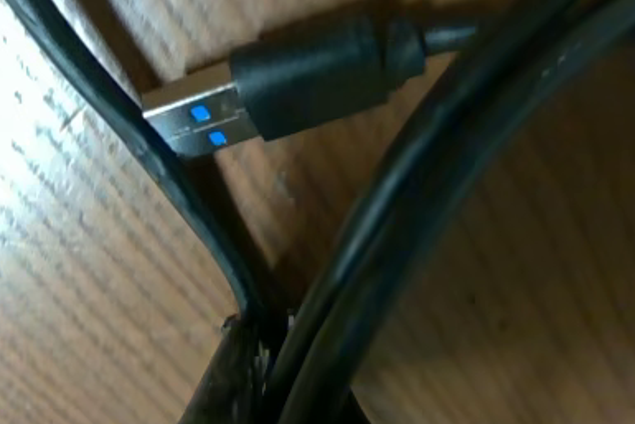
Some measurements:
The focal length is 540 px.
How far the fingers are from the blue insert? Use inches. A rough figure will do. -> around 2 in
